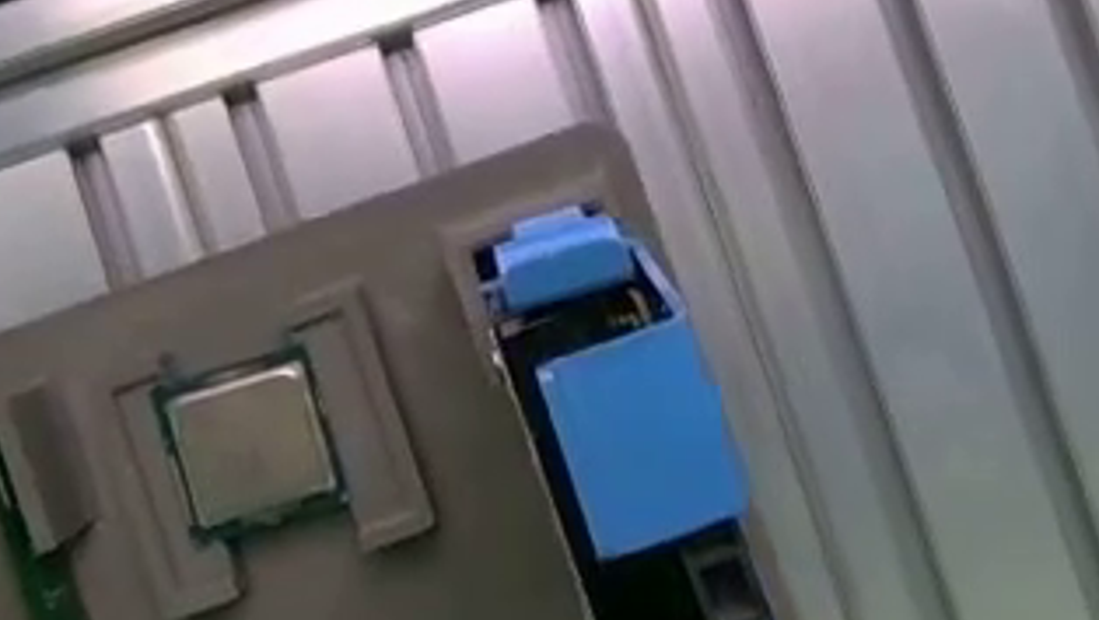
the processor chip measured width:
3 cm
